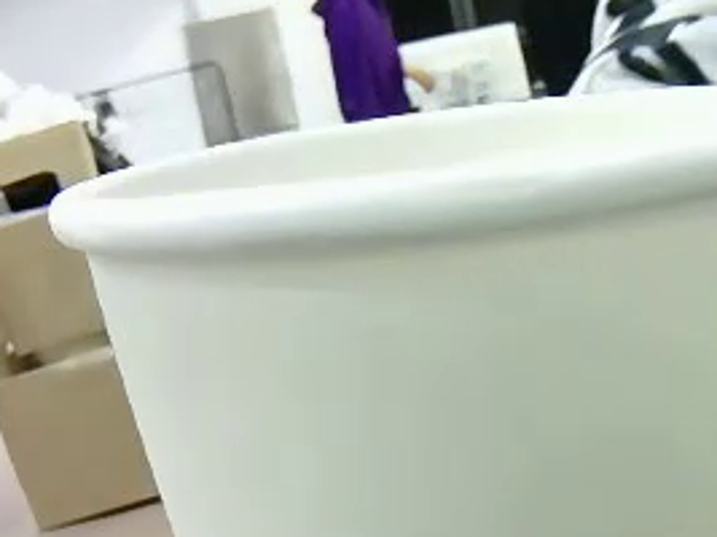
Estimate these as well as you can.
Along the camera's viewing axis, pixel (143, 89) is 239.7 inches out.
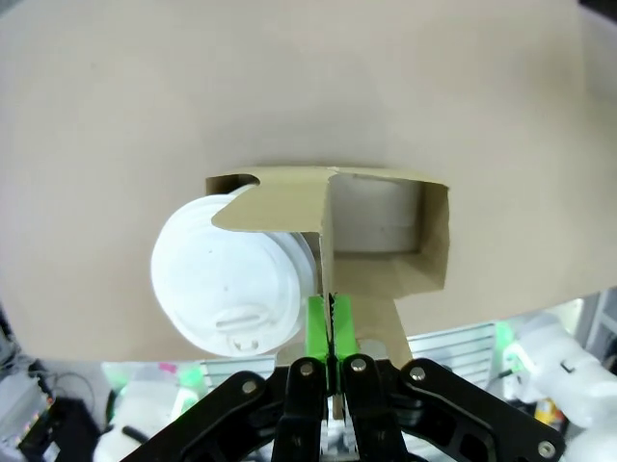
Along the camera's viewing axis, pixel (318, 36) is 14.4 inches out.
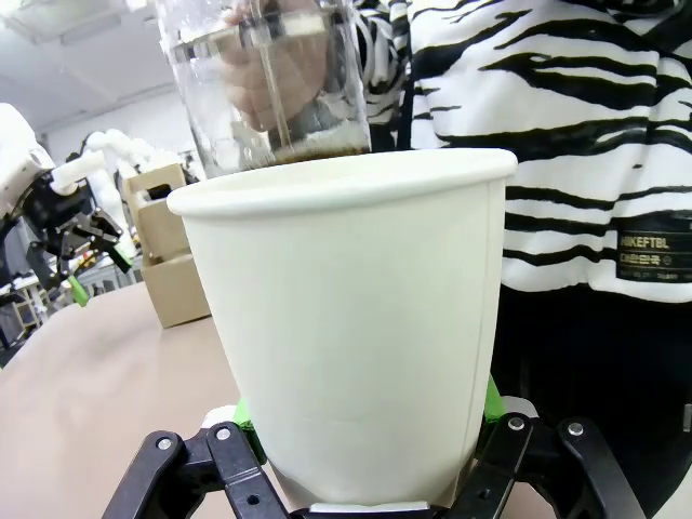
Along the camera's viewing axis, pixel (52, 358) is 19.2 inches out.
